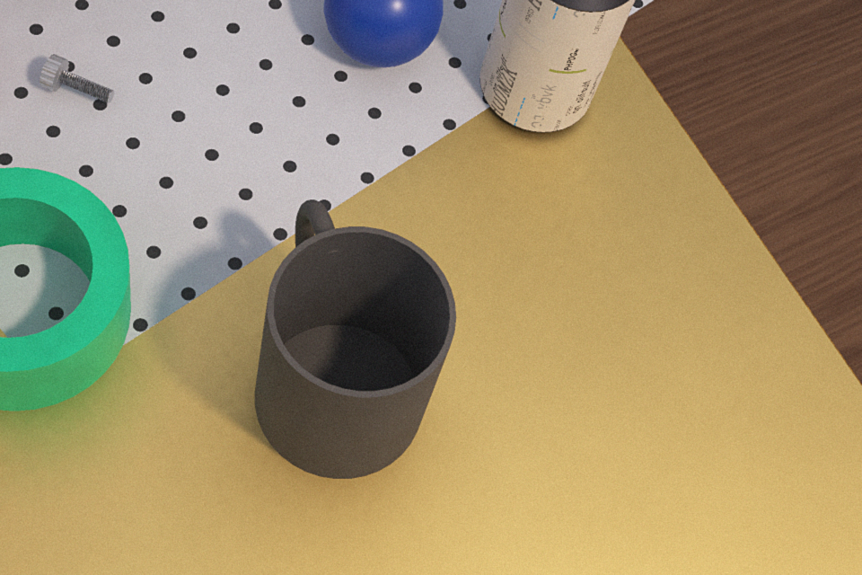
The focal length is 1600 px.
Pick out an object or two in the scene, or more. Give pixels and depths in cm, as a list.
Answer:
- mug (350,340): 82.7 cm

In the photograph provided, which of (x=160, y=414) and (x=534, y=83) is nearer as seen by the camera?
(x=160, y=414)

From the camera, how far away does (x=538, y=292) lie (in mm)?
861

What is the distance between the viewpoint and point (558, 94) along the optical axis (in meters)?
0.870

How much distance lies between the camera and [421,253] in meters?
0.741

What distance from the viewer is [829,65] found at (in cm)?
197.0

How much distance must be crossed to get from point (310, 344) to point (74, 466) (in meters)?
0.134

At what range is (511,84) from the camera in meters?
0.875

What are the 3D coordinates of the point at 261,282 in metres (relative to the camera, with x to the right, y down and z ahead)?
(-0.089, -0.003, 0.839)

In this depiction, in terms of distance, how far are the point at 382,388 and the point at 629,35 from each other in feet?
3.977

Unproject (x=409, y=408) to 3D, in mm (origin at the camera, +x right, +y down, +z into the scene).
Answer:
(-10, 56, 737)

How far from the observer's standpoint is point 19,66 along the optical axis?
34.47 inches

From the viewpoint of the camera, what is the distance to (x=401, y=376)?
82.2 centimetres

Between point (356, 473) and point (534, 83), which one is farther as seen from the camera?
point (534, 83)

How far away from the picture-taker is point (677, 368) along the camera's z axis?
33.59 inches

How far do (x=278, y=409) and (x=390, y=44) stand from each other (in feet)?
0.741

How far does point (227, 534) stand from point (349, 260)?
145mm
